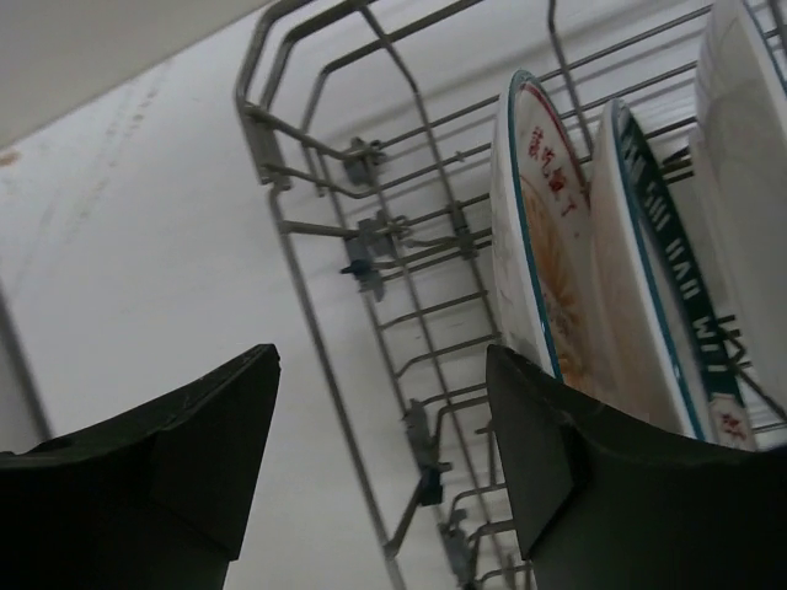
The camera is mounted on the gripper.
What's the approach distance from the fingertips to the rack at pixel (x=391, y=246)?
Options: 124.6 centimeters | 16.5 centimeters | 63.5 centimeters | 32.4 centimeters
16.5 centimeters

